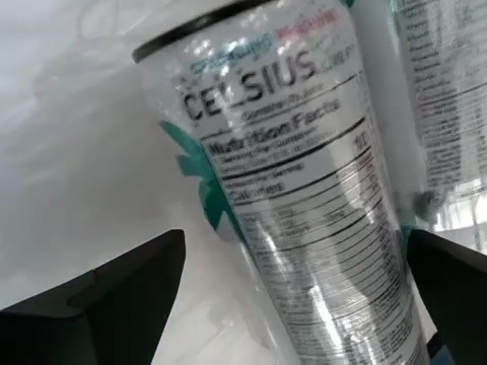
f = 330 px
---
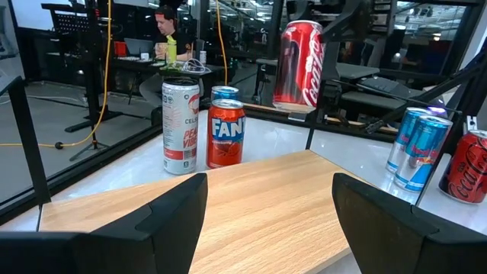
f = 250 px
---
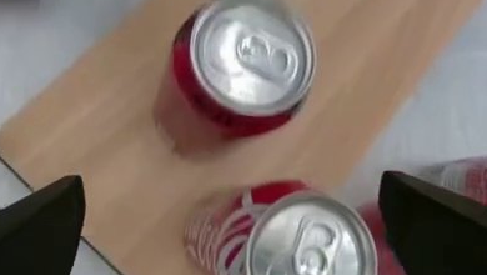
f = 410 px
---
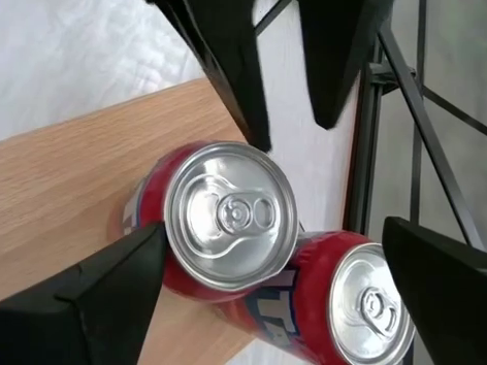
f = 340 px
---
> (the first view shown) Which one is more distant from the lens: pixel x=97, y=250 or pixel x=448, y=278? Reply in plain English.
In terms of distance to the camera, between pixel x=97, y=250 and pixel x=448, y=278 the larger belongs to pixel x=97, y=250.
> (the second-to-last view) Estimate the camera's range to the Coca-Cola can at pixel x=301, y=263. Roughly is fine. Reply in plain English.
In camera coordinates, the Coca-Cola can at pixel x=301, y=263 has a depth of 16 cm.
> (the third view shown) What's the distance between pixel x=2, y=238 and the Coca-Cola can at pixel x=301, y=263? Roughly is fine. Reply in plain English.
The Coca-Cola can at pixel x=301, y=263 lies at a distance from pixel x=2, y=238 of about 12 cm.
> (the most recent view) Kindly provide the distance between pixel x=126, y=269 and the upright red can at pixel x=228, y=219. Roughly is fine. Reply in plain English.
Measured point to point, pixel x=126, y=269 and the upright red can at pixel x=228, y=219 are 6 cm apart.
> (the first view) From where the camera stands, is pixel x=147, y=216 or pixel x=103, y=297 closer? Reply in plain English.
Between pixel x=147, y=216 and pixel x=103, y=297, the lens is nearest to pixel x=103, y=297.
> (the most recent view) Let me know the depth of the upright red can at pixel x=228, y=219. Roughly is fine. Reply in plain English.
The upright red can at pixel x=228, y=219 appears at a camera distance of 13 cm.
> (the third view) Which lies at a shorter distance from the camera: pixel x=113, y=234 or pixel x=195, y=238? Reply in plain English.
Looking at pixel x=113, y=234 and pixel x=195, y=238, what sits nearer the lens is pixel x=195, y=238.
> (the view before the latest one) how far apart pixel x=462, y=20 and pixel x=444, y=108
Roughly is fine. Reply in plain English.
Straight-line distance, pixel x=462, y=20 to pixel x=444, y=108: 8 cm.
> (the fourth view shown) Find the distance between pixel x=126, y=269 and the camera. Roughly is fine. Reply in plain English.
Seen from the camera, pixel x=126, y=269 lies at a depth of 7 cm.
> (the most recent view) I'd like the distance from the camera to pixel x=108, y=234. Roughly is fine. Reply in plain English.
Along the camera's viewing axis, pixel x=108, y=234 is 21 cm out.
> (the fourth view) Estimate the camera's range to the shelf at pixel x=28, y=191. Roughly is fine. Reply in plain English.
Along the camera's viewing axis, the shelf at pixel x=28, y=191 is 19 cm out.
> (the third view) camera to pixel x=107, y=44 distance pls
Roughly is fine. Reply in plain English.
The distance between the lens and pixel x=107, y=44 is 27 cm.
